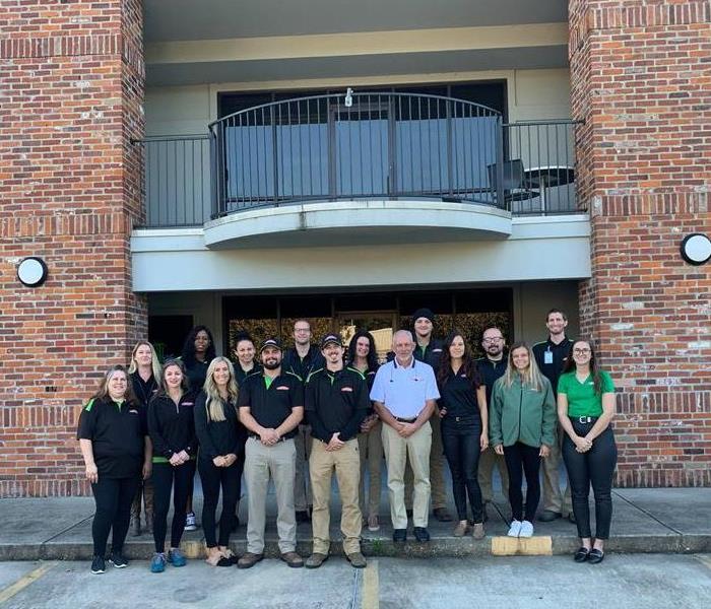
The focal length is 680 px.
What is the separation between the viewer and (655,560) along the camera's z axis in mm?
5500

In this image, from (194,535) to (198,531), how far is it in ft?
0.44

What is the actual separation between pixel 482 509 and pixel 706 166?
4.82m

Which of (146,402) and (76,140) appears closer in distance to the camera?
(146,402)

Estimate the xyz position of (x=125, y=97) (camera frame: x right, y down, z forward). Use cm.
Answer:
(-277, -249, 816)

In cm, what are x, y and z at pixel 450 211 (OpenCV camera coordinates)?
(103, -101, 738)

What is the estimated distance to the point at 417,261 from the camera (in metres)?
8.21

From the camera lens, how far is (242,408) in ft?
18.0

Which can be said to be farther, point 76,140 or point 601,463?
point 76,140

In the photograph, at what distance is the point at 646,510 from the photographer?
6559 mm

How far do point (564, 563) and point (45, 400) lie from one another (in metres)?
5.86

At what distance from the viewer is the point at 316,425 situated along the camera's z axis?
553cm

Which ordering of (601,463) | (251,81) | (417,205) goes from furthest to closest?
(251,81)
(417,205)
(601,463)

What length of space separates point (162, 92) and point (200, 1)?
2132mm

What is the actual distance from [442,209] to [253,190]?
371cm

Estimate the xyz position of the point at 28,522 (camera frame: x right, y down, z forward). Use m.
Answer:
(-3.18, 2.12, 6.61)

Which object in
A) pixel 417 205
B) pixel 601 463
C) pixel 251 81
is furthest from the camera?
pixel 251 81

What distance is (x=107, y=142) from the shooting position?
7992 millimetres

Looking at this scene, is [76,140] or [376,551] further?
[76,140]

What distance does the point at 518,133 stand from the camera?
9445 mm

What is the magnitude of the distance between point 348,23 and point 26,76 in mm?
4353

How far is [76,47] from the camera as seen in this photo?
26.4 ft

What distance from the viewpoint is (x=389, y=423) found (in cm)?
571
